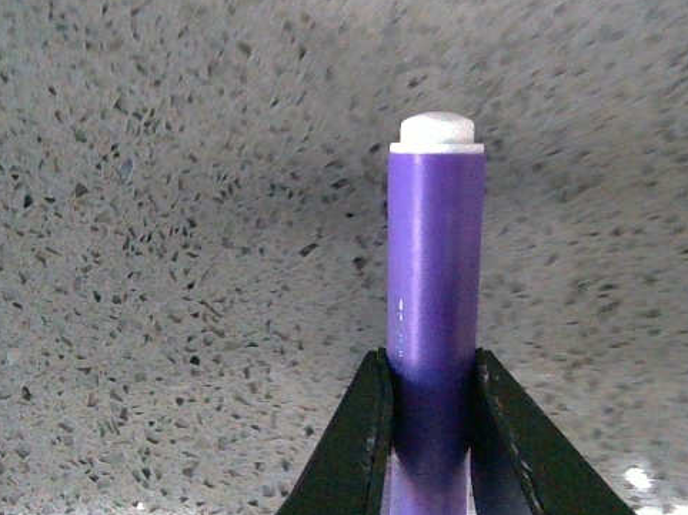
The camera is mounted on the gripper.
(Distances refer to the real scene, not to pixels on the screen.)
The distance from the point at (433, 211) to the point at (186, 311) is 5.9 cm.
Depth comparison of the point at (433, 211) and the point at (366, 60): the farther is the point at (366, 60).
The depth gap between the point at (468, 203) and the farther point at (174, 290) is 3.1 cm.
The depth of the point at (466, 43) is 11.2 cm.
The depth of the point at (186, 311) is 11.9 cm.
